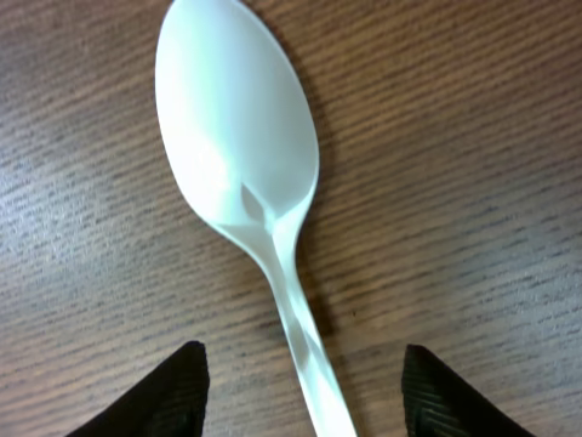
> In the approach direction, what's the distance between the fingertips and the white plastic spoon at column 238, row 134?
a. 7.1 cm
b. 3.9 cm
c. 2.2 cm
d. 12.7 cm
c.
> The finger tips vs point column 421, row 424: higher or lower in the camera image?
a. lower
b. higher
b.
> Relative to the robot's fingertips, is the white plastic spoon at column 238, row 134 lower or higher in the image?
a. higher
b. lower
a.
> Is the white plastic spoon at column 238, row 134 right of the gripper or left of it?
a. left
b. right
a.
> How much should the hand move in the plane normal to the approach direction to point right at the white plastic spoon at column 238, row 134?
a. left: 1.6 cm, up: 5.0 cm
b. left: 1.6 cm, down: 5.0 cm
a.
